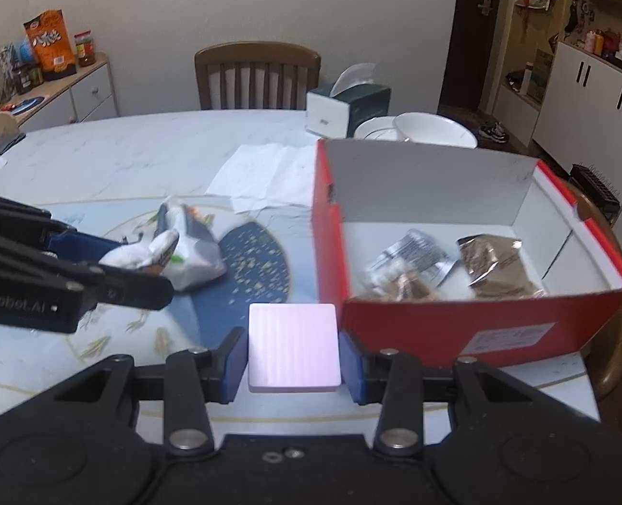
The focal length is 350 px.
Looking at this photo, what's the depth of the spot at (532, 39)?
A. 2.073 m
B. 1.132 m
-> A.
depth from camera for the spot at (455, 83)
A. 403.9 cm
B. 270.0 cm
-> B.
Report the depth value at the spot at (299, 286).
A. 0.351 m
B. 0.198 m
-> A.
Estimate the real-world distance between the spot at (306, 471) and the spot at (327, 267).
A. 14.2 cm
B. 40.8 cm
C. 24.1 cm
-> C.
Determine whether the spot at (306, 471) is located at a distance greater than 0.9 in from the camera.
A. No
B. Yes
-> B.
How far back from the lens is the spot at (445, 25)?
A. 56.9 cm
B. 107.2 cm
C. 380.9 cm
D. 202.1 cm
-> B.
